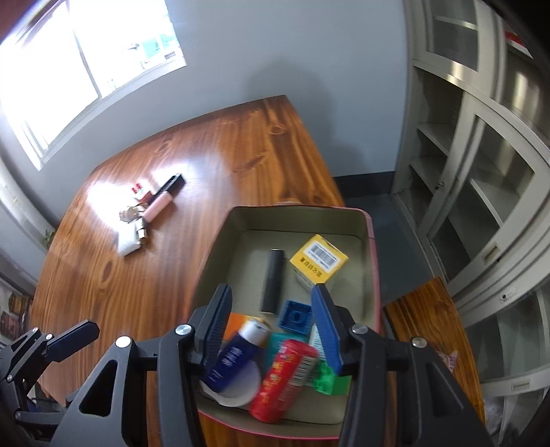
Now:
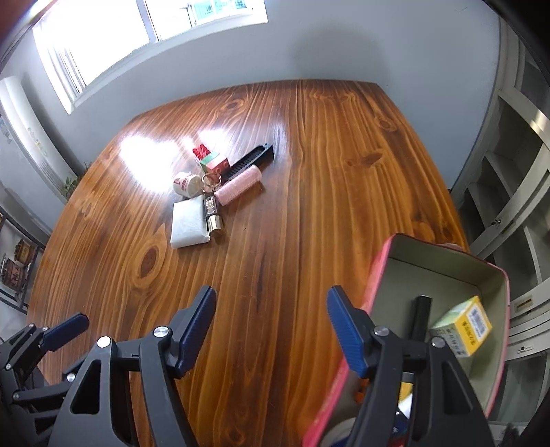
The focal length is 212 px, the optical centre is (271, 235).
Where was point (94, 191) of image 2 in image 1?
[70, 233]
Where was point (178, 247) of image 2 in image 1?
[124, 256]
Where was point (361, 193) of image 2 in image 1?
[239, 190]
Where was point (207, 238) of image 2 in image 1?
[138, 245]
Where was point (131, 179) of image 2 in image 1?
[95, 218]
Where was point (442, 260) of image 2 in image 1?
[291, 218]
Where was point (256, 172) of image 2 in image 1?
[167, 195]
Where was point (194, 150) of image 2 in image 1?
[133, 188]
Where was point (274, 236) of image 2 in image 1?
[177, 234]
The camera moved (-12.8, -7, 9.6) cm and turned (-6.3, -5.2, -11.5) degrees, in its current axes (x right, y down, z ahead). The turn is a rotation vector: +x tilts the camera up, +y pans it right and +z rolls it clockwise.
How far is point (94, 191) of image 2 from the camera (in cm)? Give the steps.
Same point in image 1: (70, 233)
Lens distortion: too large to triangulate
Depth by eye: about 41.7 cm
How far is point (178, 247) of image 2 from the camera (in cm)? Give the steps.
Same point in image 1: (124, 256)
Lens distortion: too large to triangulate
Depth by eye: about 26.5 cm
